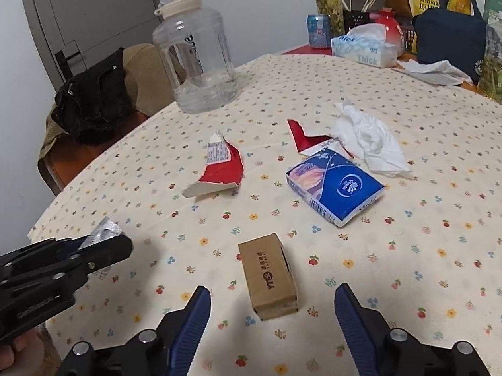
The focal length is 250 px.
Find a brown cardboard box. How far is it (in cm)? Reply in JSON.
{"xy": [267, 272], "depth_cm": 14.3}
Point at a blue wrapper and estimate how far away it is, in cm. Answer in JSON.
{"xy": [327, 181], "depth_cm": 19.9}
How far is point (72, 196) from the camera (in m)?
0.297
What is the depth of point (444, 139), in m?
0.243
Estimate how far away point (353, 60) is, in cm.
44.3
